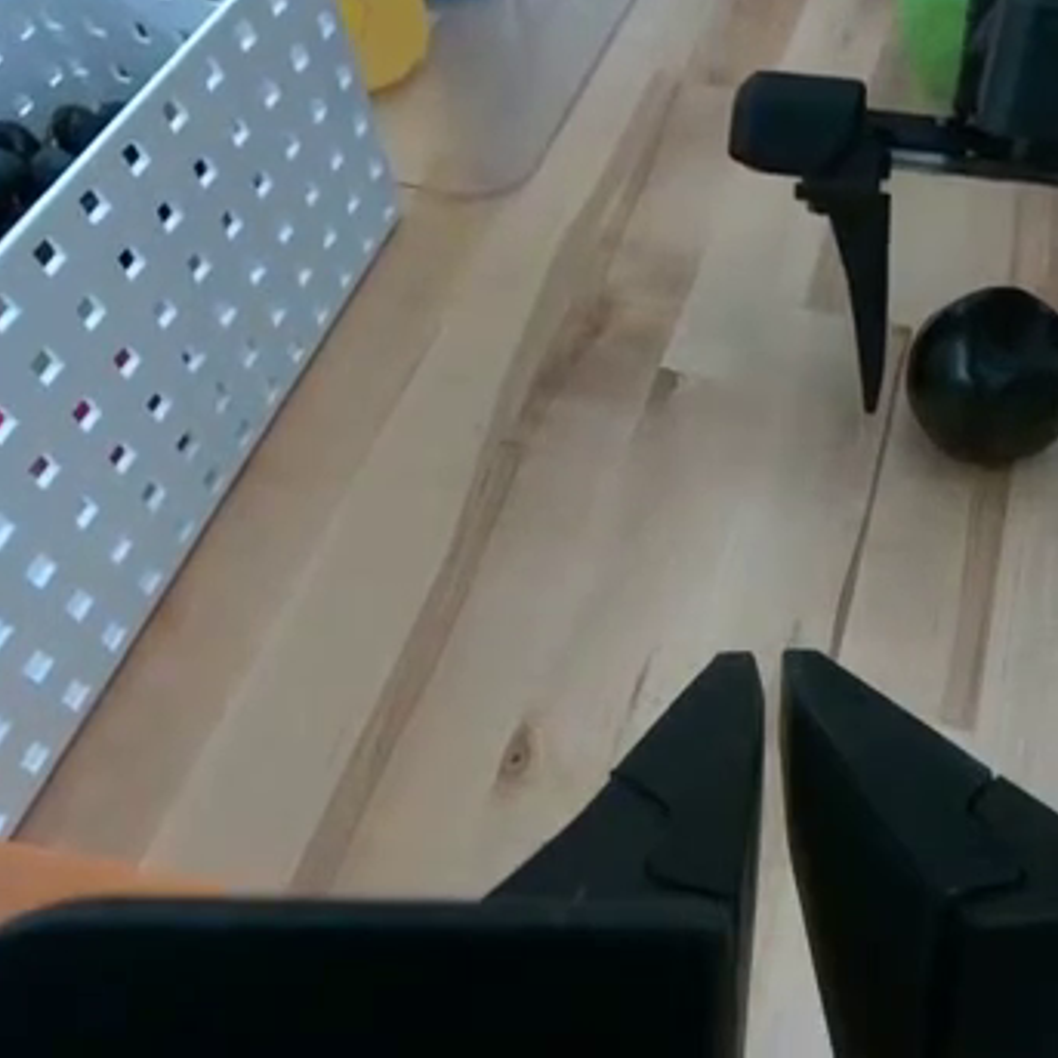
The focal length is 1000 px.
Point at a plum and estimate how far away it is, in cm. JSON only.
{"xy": [994, 380], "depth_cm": 31.2}
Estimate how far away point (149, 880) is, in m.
0.27
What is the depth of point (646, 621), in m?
0.32
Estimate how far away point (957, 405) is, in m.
0.32
